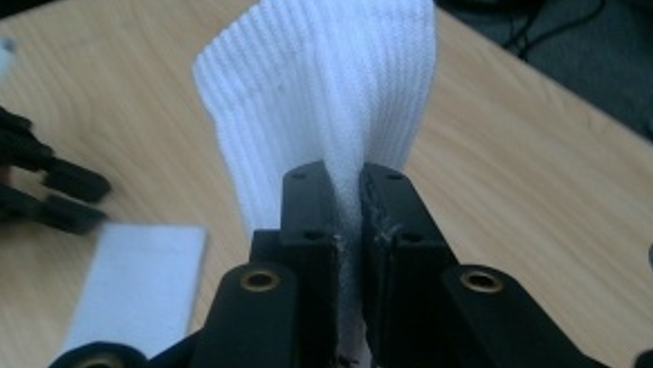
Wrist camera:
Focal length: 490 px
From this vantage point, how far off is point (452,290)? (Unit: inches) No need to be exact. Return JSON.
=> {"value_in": 3}
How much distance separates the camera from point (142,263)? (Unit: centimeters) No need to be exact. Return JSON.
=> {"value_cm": 31}
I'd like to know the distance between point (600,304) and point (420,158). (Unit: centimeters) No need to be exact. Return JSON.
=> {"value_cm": 15}
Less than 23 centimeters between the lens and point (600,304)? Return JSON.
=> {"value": false}
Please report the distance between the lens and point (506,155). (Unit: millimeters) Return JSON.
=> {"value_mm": 391}
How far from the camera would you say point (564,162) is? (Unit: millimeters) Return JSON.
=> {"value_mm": 390}
